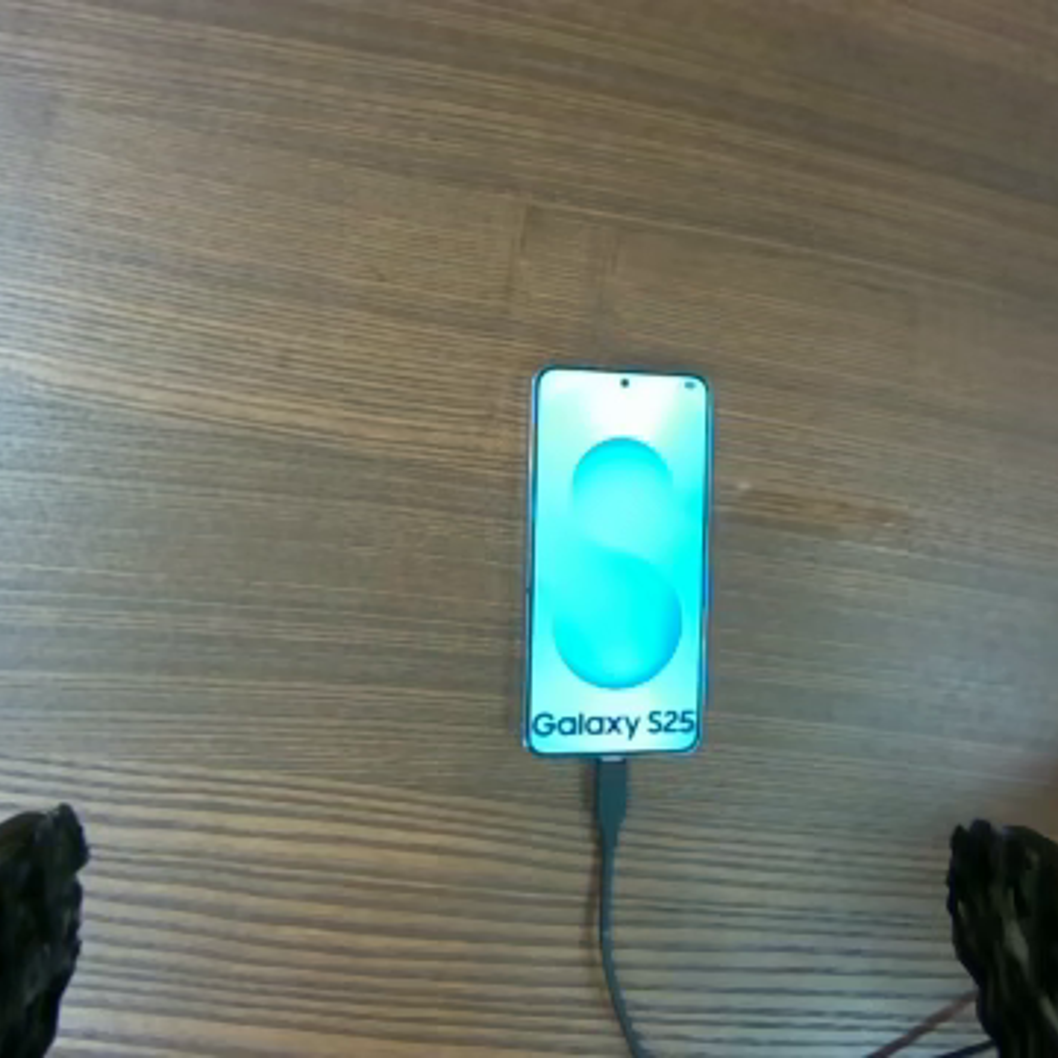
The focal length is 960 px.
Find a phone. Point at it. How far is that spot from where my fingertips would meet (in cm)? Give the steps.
Where the fingertips would meet: pixel (524, 868), depth ≈ 9.5 cm
Phone: pixel (621, 421), depth ≈ 35.7 cm
Forward = object depth − fingertip depth = 35.7 − 9.5 = 26.2 cm
Right of the fingertips ≈ 3.4 cm
Down from the fingertips ≈ -7.5 cm
Straight-line distance = √(forward² + right² + down²) = √(26.2² + 3.4² + (-7.5)²) = 27.5 cm
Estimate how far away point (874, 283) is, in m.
0.389
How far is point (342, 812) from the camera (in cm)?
34.4
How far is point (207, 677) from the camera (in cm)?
33.2
